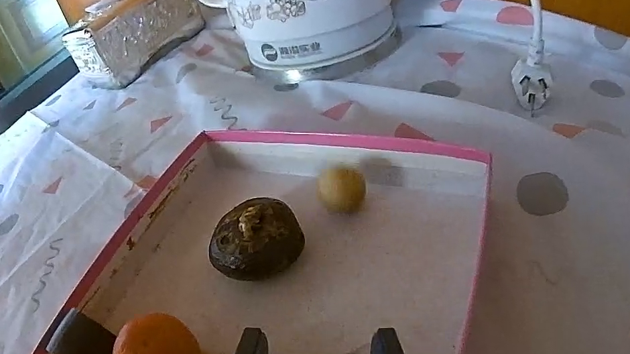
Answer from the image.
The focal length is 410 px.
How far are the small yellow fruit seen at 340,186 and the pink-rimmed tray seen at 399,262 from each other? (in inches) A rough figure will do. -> 2 in.
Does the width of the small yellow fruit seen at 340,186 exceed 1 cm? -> Yes.
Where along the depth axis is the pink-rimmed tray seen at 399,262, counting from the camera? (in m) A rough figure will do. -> 0.20 m.
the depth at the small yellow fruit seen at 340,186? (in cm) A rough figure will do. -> 22 cm.
